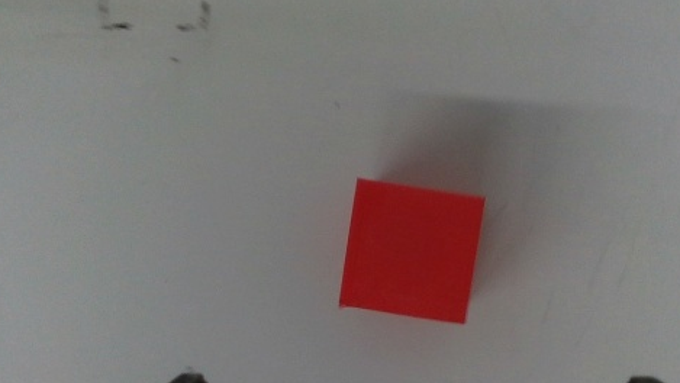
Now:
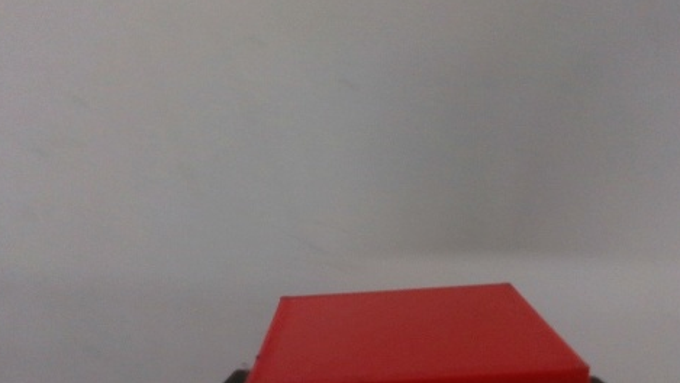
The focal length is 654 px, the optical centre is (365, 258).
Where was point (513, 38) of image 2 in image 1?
out of view
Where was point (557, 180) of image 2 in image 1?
out of view
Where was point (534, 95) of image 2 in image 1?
out of view
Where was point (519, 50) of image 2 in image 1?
out of view
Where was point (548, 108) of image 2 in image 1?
out of view
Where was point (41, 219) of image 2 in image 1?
out of view
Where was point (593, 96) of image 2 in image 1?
out of view
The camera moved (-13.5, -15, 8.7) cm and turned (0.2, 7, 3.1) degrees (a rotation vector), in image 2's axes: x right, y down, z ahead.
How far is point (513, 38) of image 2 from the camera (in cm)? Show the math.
In image 1: out of view, so can't triangulate
Depth by eye ≈ 20.0 cm
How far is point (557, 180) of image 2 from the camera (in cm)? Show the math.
In image 1: out of view, so can't triangulate
Depth by eye ≈ 20.2 cm
